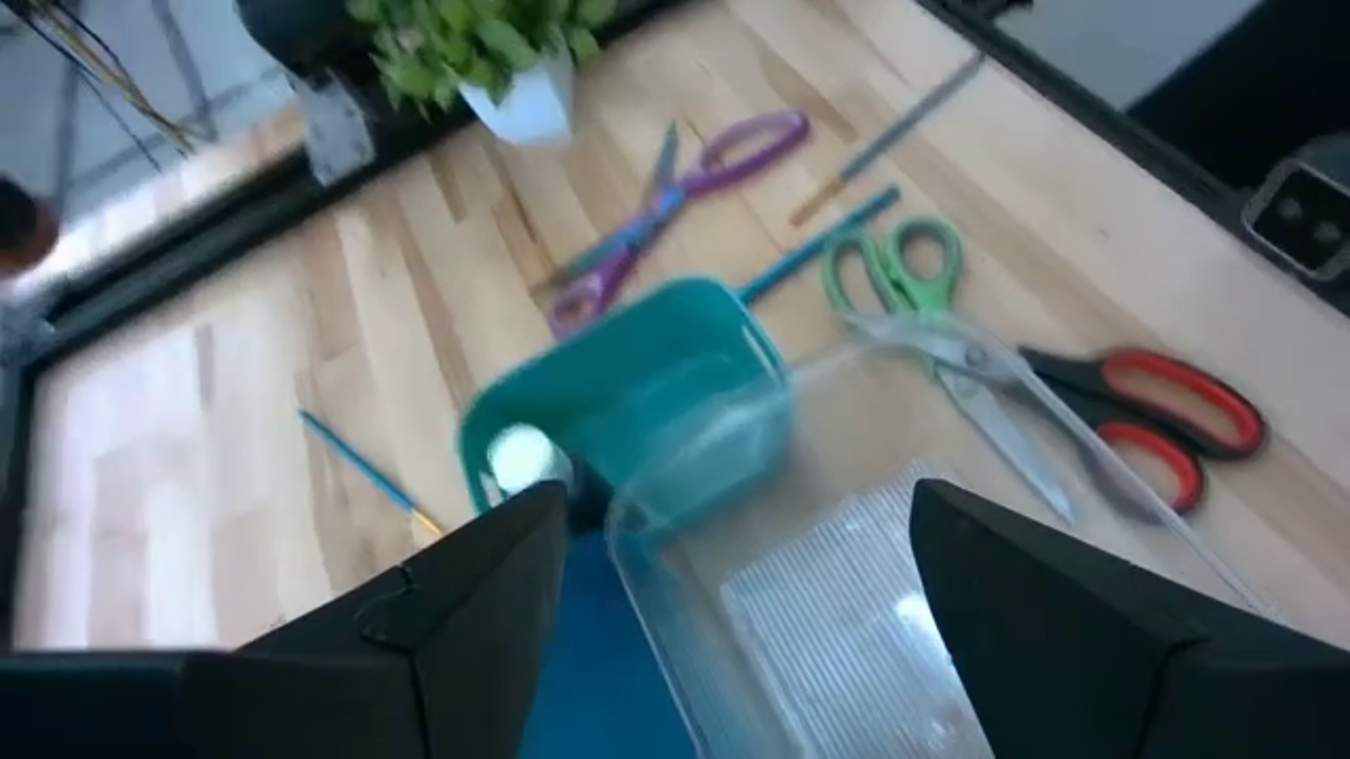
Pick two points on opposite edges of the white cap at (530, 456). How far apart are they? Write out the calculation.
Real size ≈ 2.9 cm
Opposite edges: (490, 463), (561, 452)
Size in the image = √((561 - 490)² + (463 - 452)²) = 72 px
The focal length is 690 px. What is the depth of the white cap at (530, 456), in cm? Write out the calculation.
Depth = focal length · real size / size in the image = 690 · 2.9 / 72 = 27.8 cm
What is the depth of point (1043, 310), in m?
0.35
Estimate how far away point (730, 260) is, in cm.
41.6
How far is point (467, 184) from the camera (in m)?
0.52
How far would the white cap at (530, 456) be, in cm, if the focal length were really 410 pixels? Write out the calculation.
Depth = focal length · real size / size in the image = 410 · 2.9 / 72 = 16.5 cm
